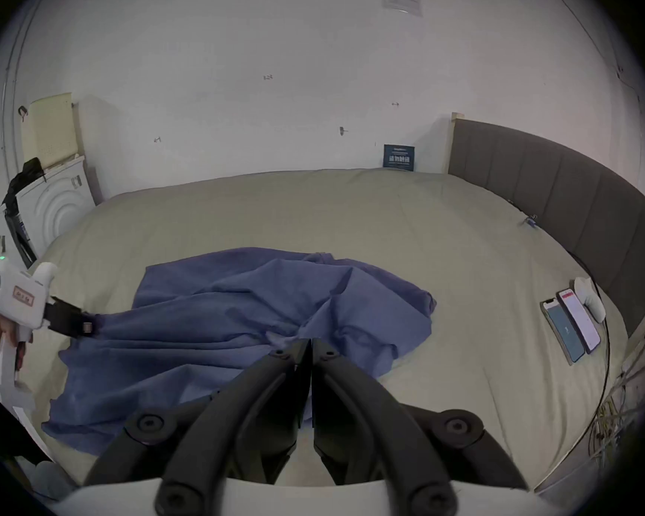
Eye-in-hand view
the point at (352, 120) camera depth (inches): 34
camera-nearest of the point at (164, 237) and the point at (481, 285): point at (481, 285)
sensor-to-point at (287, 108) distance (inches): 32
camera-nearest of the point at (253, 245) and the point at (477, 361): point at (477, 361)
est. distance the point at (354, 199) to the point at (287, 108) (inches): 24
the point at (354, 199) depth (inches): 23
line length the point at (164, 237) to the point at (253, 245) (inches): 10
